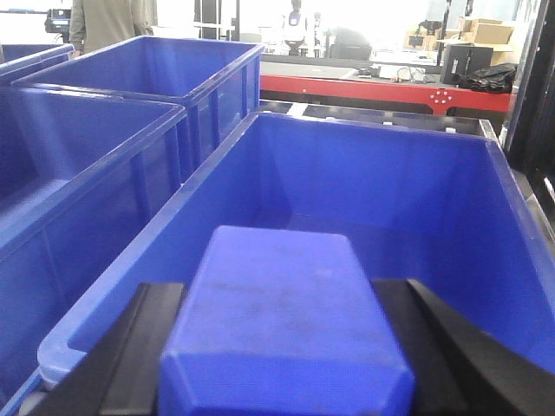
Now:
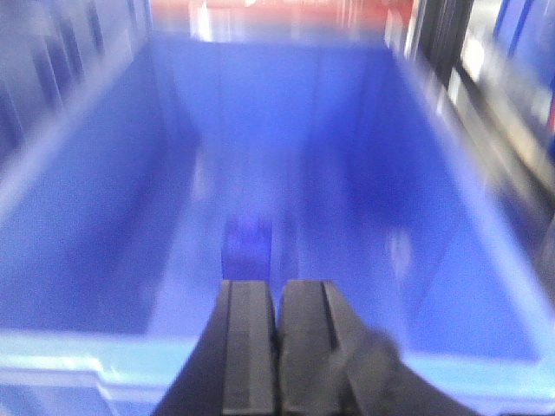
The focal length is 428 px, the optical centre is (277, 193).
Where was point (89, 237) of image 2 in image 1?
hidden
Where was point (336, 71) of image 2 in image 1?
[426, 158]
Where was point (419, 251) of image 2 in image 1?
hidden
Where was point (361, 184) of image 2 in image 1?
[445, 269]
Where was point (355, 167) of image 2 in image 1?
[439, 251]
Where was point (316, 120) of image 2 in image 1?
[403, 202]
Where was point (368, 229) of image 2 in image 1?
hidden
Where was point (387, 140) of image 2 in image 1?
[475, 229]
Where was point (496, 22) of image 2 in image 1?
out of view
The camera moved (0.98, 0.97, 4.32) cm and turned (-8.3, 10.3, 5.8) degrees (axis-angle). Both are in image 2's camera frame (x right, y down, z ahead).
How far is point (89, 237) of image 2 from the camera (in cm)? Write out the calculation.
Match in image 1: hidden, so can't triangulate
Estimated depth ~ 40.6 cm
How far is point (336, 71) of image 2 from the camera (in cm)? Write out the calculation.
Match in image 1: (426, 158)
Lens distortion: small
Corrected for the turn = (426, 158) rotated by (8.3, -10.3, -5.8) degrees = (339, 86)
Shift in y = 86 - 71 = 15 px
Pixels from centre = 86 - 193 = -107 px
Depth = (focal length * move down - pixels from centre * move ahead) / shift = (428 * 0.97 - (-107) * 4.32) / 15 = (415.16 - (-462.24)) / 15 = 877.4 / 15 = 58.5 cm
